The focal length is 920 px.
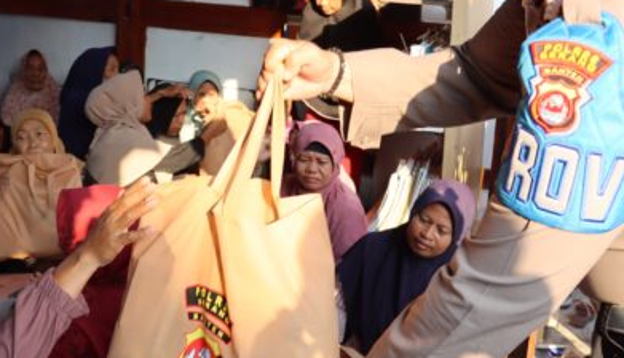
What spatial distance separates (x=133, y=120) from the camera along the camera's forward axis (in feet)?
18.8

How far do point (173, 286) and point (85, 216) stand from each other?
1694 mm

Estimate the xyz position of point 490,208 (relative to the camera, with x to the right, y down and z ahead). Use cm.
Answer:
(27, 4, 139)

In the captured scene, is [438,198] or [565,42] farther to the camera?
[438,198]

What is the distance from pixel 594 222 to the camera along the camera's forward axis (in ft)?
4.24

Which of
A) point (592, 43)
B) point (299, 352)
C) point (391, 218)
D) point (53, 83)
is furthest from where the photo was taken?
point (53, 83)

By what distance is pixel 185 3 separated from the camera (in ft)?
24.0

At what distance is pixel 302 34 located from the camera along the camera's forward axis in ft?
20.4

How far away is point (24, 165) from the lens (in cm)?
487

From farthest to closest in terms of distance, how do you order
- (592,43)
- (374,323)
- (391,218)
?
(391,218)
(374,323)
(592,43)

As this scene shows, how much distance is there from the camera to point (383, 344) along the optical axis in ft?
4.81

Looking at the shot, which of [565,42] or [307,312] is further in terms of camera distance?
[307,312]

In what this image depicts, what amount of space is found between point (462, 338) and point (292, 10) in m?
5.84

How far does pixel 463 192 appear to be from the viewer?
346cm

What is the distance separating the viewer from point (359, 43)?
6.04 m

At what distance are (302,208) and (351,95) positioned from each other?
0.28 meters

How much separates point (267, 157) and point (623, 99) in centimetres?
279

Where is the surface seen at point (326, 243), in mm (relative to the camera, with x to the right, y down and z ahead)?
(27, 125, 1805)

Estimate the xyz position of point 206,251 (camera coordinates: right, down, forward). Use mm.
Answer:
(-214, 147, 1867)

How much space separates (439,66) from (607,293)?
618 mm

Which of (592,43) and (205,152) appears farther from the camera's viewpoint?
(205,152)

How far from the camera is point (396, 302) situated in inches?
128

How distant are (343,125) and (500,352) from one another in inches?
35.2
